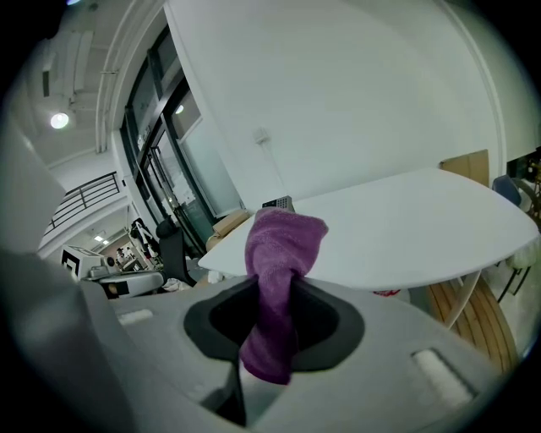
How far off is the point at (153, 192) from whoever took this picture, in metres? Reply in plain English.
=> It's about 2.317m away.
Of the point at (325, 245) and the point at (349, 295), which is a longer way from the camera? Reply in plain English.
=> The point at (325, 245), it's more distant.
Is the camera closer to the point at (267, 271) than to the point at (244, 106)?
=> Yes
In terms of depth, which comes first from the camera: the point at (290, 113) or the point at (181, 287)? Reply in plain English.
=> That would be the point at (290, 113).
